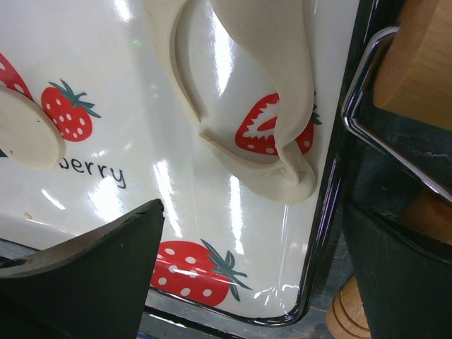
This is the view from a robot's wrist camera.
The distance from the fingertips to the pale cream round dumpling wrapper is 15.2 cm.
